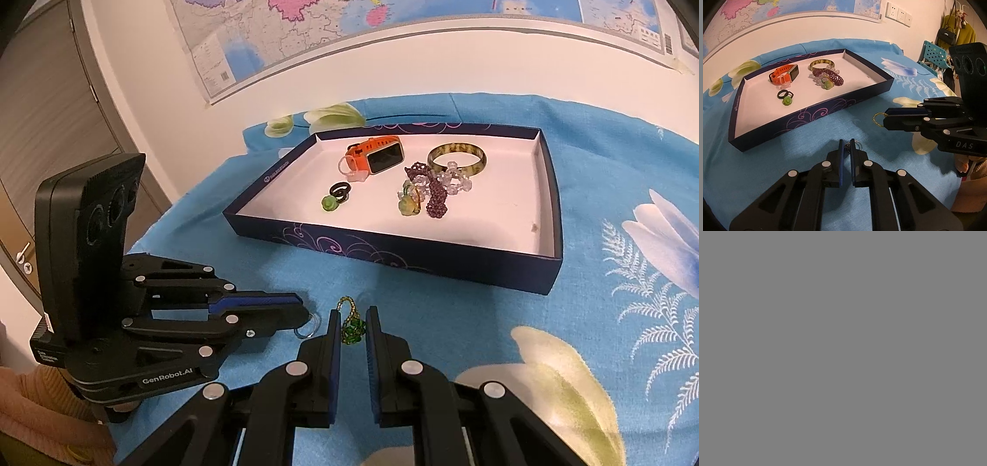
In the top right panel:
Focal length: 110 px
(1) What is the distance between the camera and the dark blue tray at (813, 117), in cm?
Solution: 14.2 cm
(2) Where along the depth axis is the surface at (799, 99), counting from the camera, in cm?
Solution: 17.1 cm
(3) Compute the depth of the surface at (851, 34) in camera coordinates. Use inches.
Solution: 13.4 in
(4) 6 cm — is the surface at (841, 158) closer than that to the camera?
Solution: no
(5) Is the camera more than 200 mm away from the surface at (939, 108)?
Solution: no
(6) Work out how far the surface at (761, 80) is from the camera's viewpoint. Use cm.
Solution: 19.7 cm
